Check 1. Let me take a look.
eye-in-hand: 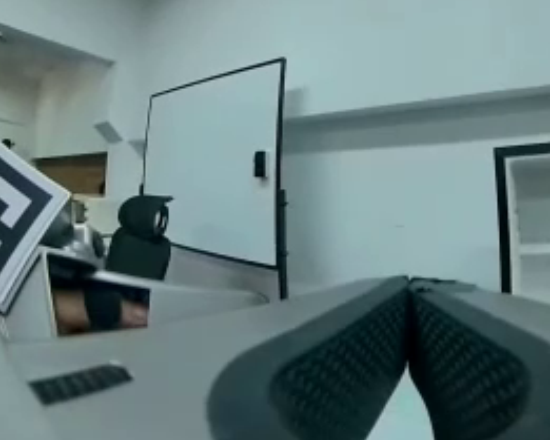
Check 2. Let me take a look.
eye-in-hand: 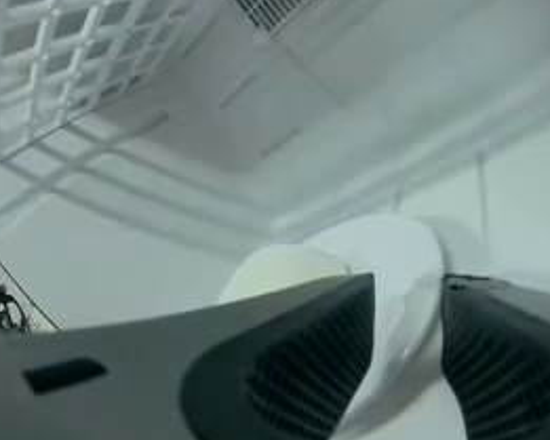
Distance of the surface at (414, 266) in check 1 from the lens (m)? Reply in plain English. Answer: Around 1.29 meters.
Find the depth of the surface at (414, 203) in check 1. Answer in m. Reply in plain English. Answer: 1.27 meters.
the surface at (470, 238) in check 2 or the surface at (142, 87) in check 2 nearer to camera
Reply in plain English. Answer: It looks like the surface at (470, 238) in check 2 is nearer.
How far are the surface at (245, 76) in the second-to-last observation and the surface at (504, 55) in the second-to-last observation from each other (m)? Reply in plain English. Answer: It's about 1.19 meters.
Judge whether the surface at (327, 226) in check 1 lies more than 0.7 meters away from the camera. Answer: yes
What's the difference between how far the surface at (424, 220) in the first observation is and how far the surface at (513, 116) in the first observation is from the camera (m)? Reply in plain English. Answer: Something like 0.31 meters.
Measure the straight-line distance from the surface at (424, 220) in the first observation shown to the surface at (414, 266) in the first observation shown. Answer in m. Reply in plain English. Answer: Somewhere around 0.21 meters.
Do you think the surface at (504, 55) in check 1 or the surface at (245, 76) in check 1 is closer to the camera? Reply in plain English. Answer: the surface at (504, 55) in check 1
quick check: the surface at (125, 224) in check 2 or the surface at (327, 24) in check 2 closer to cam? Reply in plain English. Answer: The surface at (327, 24) in check 2 is nearer the lens.
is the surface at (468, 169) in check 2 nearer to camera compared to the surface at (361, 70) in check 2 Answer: yes
